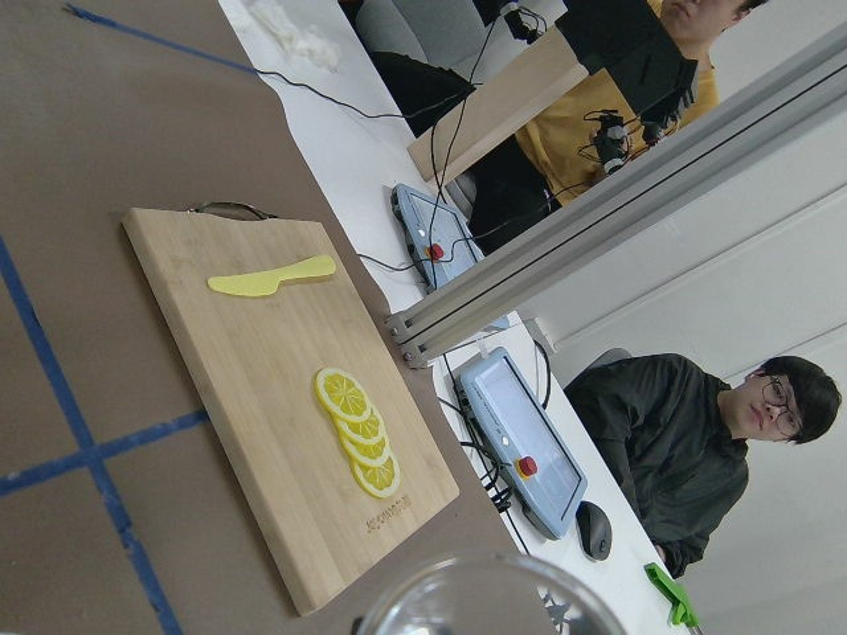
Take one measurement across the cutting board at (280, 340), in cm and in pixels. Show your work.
True size ≈ 32.4 cm
Endpoints: (224, 218), (381, 558)
Size in the image = sqrt((381 - 224)^2 + (558 - 218)^2) = 374 px
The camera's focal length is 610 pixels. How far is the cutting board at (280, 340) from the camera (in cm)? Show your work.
Depth = focal length * true size / size in the image = 610 * 32.4 / 374 = 52.8 cm
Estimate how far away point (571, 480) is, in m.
1.07
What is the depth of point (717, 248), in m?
2.28
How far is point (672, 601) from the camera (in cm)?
121.6
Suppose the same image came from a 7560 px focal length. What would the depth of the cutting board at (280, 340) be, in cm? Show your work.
Depth = focal length * true size / size in the image = 7560 * 32.4 / 374 = 654.9 cm
